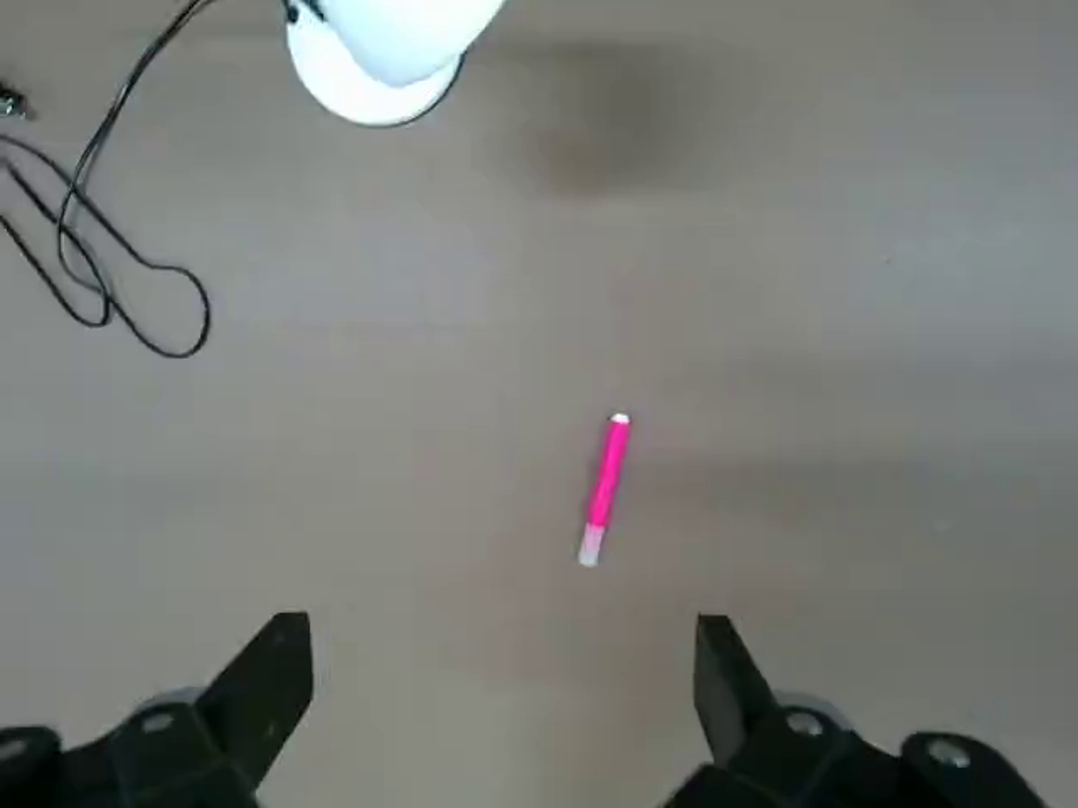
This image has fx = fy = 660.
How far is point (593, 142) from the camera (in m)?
0.517
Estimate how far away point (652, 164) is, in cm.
51.6
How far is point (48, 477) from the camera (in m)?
0.585
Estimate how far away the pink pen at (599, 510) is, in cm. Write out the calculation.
True size ≈ 13.6 cm
Endpoints: (586, 567), (622, 413)
Size in pixels = sqrt((622 - 586)^2 + (567 - 413)^2) = 158 px
Depth = focal length * true size / size in pixels = 660 * 13.6 / 158 = 56.8 cm
